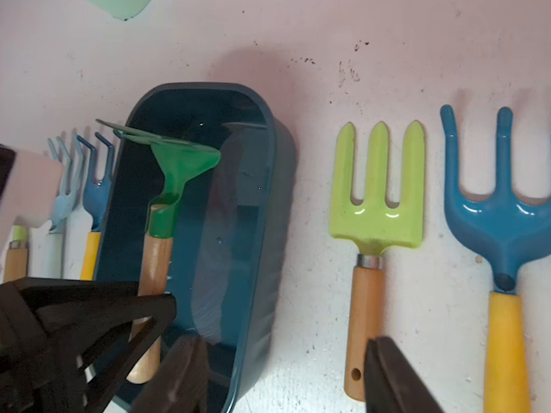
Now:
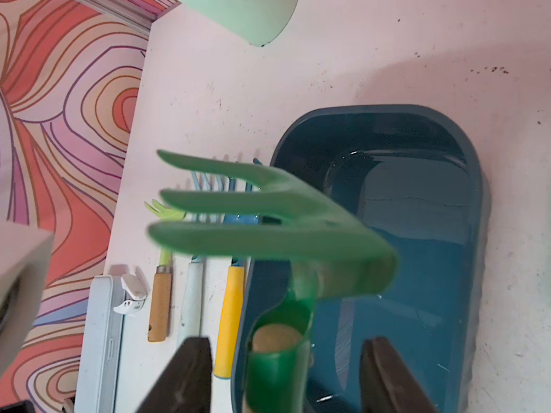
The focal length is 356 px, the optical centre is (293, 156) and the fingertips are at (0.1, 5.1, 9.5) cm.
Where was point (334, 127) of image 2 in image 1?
[183, 100]
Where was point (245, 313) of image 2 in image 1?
[98, 268]
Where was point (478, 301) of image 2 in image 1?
[286, 233]
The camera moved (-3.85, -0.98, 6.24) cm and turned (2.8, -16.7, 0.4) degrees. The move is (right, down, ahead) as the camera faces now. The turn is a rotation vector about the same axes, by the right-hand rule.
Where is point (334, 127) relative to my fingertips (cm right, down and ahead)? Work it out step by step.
Match in image 1: (183, 100)
Lens distortion: small
Corrected for the turn = (183, 100) rotated by (-2.8, 16.7, -0.4) degrees = (290, 120)
Shift in x = 290 - 334 = -44 px
Pixels from centre = 290 - 293 = -3 px
Depth = (focal length * move right - pixels from centre * move ahead) / shift = (356 * (-3.85) - (-3) * 6.24) / (-44) = (-1370.6 - (-18.72)) / (-44) = -1351.88 / (-44) = 30.7 cm
Right of the camera ≈ 3.6 cm
Down from the camera ≈ -2.3 cm
Offset = (right, down, depth) - fingertips = (3.6, -2.3, 30.7) - (0.1, 5.1, 9.5) = (3.5, -7.4, 21.2) cm
Between the fingers? no
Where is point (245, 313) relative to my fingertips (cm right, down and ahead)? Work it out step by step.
Match in image 1: (98, 268)
Lens distortion: small
Corrected for the turn = (98, 268) rotated by (-2.8, 16.7, -0.4) degrees = (216, 276)
Shift in y = 276 - 313 = -37 px
Pixels from centre = 276 - 156 = 120 px
Depth = (focal length * move down - pixels from centre * move ahead) / shift = (356 * (-0.98) - 120 * 6.24) / (-37) = (-348.88 - 748.8) / (-37) = -1097.68 / (-37) = 29.7 cm
Right of the camera ≈ -4.0 cm
Down from the camera ≈ 12.2 cm
Offset = (right, down, depth) - fingertips = (-4.0, 12.2, 29.7) - (0.1, 5.1, 9.5) = (-4.1, 7.1, 20.2) cm
Between the fingers? no
